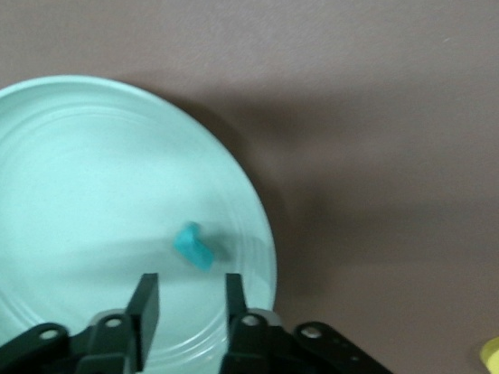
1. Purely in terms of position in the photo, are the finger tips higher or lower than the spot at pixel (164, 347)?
Higher
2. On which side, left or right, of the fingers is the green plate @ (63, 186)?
Left
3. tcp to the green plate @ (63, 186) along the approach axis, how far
0.037 m
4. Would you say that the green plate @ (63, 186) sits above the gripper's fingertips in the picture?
Yes
